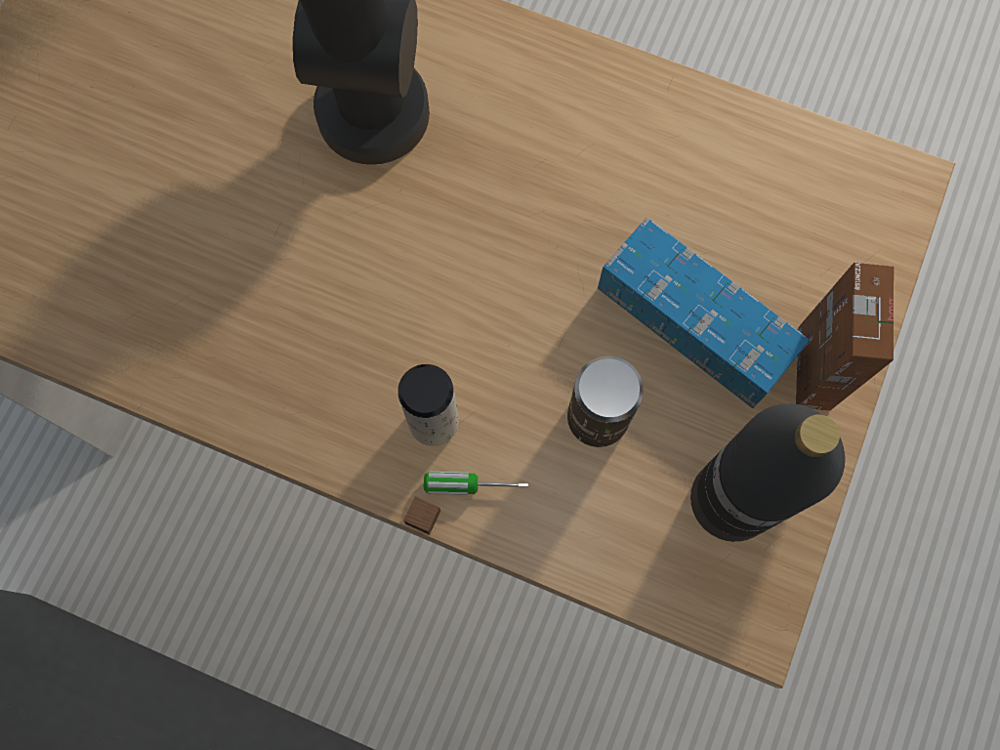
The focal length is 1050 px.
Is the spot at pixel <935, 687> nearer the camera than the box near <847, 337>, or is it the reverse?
box near <847, 337>
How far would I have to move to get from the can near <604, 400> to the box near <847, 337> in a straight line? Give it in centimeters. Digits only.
23.1
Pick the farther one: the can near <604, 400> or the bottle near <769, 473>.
can
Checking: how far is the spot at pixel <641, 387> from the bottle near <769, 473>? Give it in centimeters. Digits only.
19.1
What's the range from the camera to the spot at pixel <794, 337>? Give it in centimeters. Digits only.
107.7
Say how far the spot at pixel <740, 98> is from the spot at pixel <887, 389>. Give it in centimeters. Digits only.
104.6
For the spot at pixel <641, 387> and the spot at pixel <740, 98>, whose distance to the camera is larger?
spot at pixel <740, 98>
